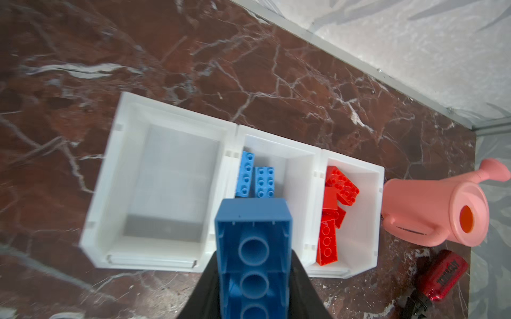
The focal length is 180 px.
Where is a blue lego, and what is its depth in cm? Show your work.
Position in the image: (252, 222)
Opposite edges: (217, 258), (290, 258)
Span in the image = 290 - 217 = 73 px
Actual span: about 3.0 cm
Distance = focal length * actual span / span in the image = 180 * 3.0 / 73 = 7.4 cm
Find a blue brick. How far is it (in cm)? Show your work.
Position in the image: (263, 184)
Opposite edges: (253, 182), (274, 182)
Span in the image = 274 - 253 = 21 px
Actual span: about 3.3 cm
Distance = focal length * actual span / span in the image = 180 * 3.3 / 21 = 28.3 cm
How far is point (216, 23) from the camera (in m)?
0.295
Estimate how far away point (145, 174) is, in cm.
24.7
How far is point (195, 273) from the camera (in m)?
0.260
